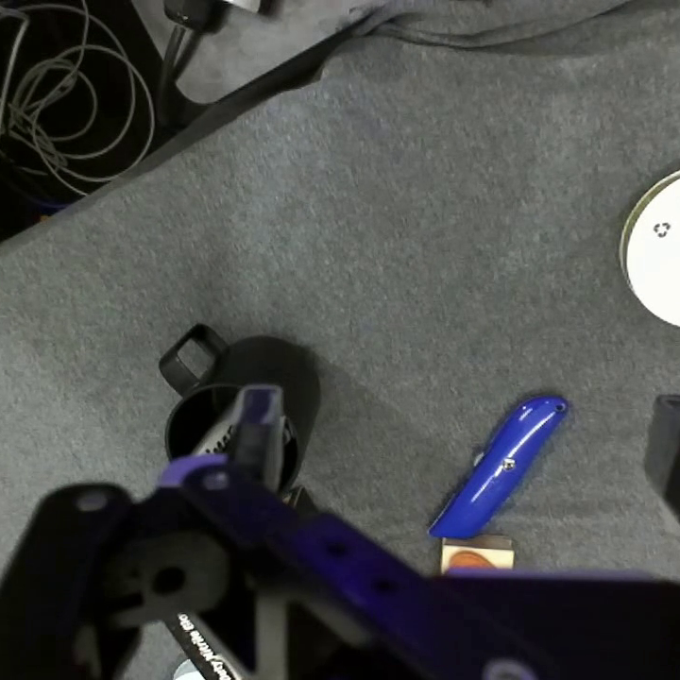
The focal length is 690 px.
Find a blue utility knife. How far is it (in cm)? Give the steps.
Pixel: (525, 431)
Edges: (482, 456), (519, 482)
Size in the image = √((519 − 482)² + (482 − 456)²) = 45 px
Actual size ≈ 3.2 cm
Distance from the camera = focal length × actual size / size in the image = 690 × 3.2 / 45 = 49.1 cm
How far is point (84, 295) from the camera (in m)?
0.507
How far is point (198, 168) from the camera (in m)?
0.465
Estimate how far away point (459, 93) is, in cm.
42.5
